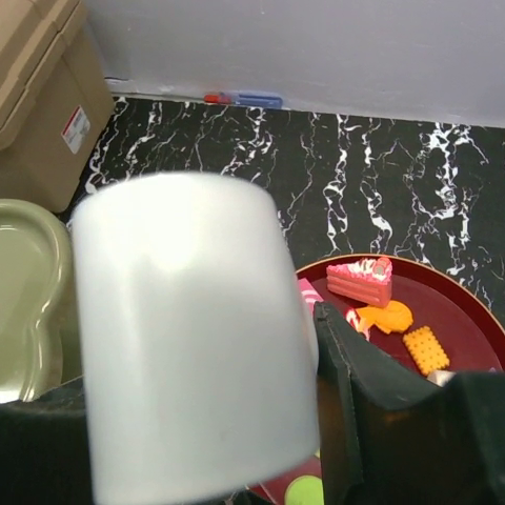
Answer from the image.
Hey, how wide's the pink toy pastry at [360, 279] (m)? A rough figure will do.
around 0.04 meters
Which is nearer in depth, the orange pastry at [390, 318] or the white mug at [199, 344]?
the white mug
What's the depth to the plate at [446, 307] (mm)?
around 506 millimeters
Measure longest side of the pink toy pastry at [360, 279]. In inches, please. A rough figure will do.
around 3 inches
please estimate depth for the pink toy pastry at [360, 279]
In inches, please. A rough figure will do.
around 19 inches
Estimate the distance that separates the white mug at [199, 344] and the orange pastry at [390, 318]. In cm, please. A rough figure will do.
around 43 centimeters
